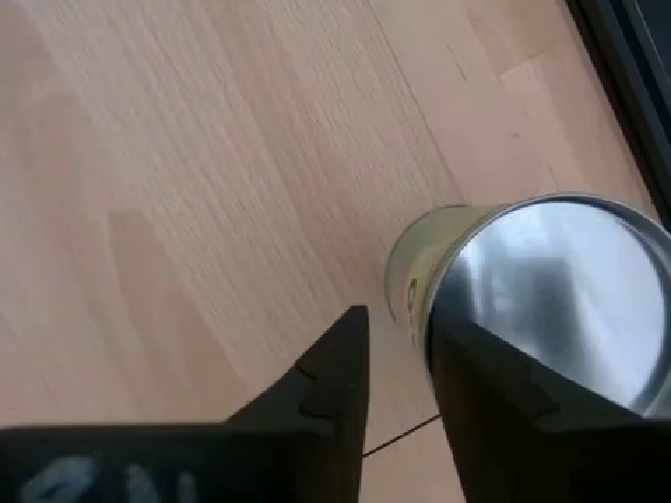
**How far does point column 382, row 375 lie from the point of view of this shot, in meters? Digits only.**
0.203

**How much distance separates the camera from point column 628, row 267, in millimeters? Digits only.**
113

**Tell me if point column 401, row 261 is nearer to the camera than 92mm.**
No

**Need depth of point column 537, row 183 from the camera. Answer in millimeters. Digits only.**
242

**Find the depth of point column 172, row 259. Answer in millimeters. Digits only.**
194

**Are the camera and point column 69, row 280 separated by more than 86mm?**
Yes

